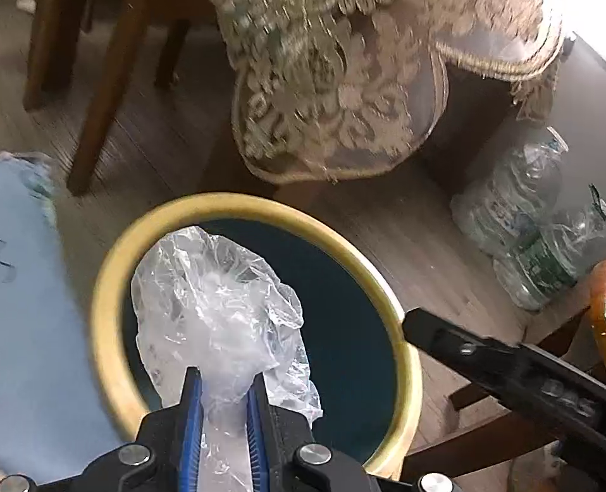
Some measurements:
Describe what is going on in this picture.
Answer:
A gripper holds crumpled clear plastic over a round, dark-lined container with a yellowish rim on a wood-look floor.
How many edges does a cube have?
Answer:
A cube has twelve edges.
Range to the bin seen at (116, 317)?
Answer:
About 208mm
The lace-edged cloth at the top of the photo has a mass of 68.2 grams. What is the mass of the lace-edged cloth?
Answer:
68.2 grams
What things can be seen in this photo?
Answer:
Round container, clear plastic, gripper, lace cloth, plastic bottles, wooden legs, blue fabric
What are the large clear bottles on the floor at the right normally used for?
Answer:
They are normally used for holding water or other drinks.
